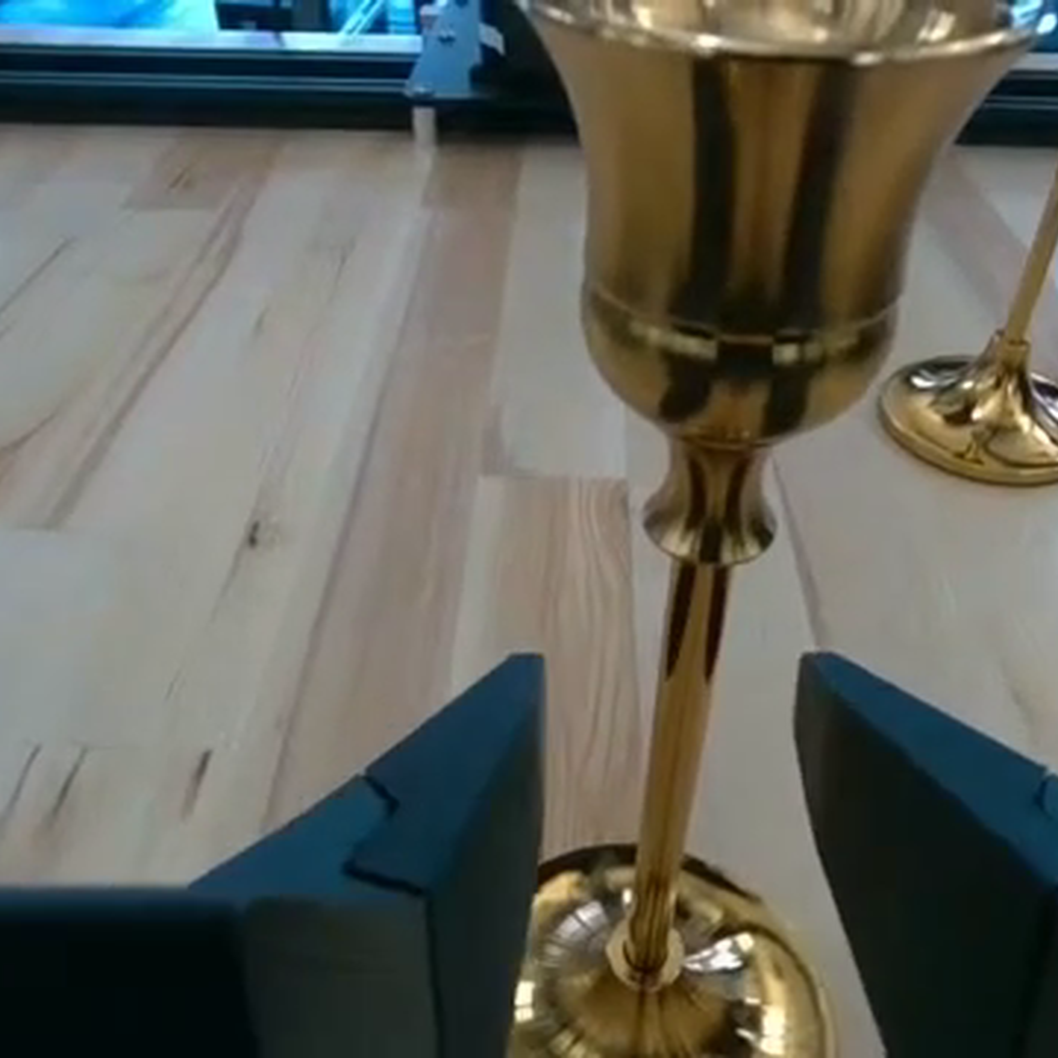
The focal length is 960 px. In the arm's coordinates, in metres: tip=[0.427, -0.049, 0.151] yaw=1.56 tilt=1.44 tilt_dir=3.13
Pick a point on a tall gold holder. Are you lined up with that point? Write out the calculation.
Tall gold holder: at (980, 415)
Spot straight below the gripper: (675, 774)
Offset right in the picture ≈ 0.114 m
Offset up in the picture ≈ 0.198 m
Picture right, in the arm's axes = (cos(yaw), sin(yaw)) = (cos(1.56), sin(1.56)) = (0.011, 1.000)
Picture up, in the arm's axes = (-sin(yaw), cos(yaw)) = (-1.000, 0.011)
Move = offset right × picture right + offset up × picture up = 0.114 × (0.011, 1.000) + 0.198 × (-1.000, 0.011) = (-0.197, 0.116) m
Target = tip + move = (0.427, -0.049) + (-0.197, 0.116) = (0.230, 0.067) m
Length of the move = √((-0.197)² + 0.116²) = 0.229 m
Lined up (within 0.02 m)? 0.229 ≥ 0.02, so no
